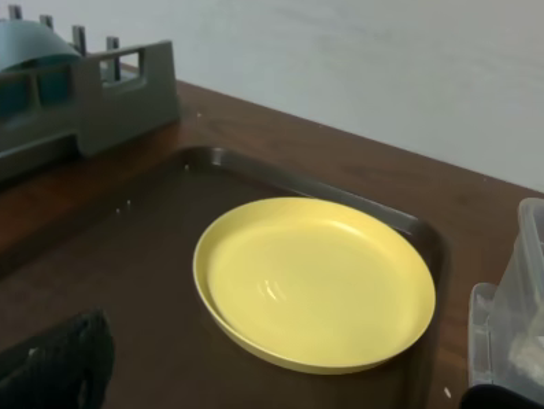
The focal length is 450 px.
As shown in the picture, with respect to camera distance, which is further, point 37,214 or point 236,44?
point 236,44

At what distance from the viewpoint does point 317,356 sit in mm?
295

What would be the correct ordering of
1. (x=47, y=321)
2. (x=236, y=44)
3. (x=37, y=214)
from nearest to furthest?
(x=47, y=321) → (x=37, y=214) → (x=236, y=44)

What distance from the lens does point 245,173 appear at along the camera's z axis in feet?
1.59

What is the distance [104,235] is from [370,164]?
319 millimetres

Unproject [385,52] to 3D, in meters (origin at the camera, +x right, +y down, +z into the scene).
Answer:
(0.147, -0.196, 0.554)

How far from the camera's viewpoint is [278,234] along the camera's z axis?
396 mm

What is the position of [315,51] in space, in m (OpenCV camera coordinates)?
(0.061, -0.208, 0.594)

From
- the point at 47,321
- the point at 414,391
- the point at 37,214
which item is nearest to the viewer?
the point at 414,391

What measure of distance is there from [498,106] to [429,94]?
8.6 centimetres

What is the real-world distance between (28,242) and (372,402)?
27.6 centimetres

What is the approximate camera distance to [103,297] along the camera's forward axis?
32.3 centimetres

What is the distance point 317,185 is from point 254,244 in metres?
0.12

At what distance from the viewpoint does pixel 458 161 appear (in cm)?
57.4

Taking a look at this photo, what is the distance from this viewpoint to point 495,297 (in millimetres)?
332

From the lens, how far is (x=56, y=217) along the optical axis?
39.5cm

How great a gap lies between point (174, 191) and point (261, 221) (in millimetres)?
98

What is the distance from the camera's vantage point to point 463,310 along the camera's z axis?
0.35 meters

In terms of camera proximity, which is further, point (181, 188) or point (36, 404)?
point (181, 188)

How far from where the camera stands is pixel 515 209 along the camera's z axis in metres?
0.50

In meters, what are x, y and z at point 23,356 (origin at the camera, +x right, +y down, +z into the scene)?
(-0.041, 0.025, 0.080)

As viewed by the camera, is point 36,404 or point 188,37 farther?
point 188,37

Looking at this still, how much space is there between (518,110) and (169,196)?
422 millimetres
